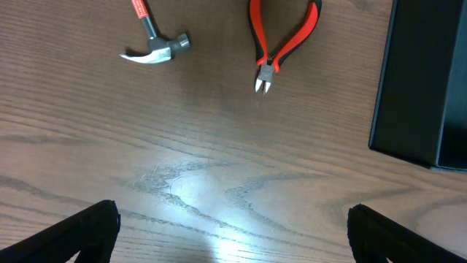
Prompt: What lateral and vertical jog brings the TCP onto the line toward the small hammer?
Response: 6.7 cm left, 4.5 cm up.

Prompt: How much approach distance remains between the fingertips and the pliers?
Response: 17.3 cm.

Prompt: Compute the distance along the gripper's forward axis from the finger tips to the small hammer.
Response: 16.5 cm.

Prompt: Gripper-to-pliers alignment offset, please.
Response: 3.5 cm right, 3.0 cm up.

